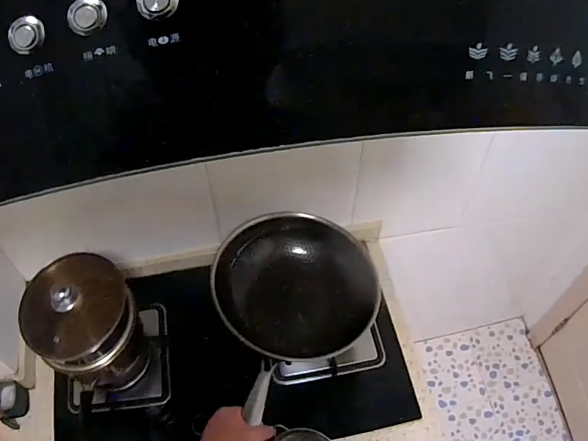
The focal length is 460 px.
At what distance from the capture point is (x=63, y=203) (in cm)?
91.8

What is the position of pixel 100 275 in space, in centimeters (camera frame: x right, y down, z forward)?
(-33.6, 8.9, 73.6)

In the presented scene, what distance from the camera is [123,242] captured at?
37.83 inches

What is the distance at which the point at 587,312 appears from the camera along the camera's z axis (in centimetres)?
139.0

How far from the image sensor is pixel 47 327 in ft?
2.26

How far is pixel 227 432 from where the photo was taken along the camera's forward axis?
0.56 m

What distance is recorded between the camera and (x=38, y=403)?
84.2 centimetres

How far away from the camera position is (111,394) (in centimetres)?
79.6

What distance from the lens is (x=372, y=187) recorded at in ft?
3.32

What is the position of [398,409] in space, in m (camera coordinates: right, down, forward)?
(0.214, 0.382, 0.853)

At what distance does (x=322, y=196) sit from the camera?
0.98m
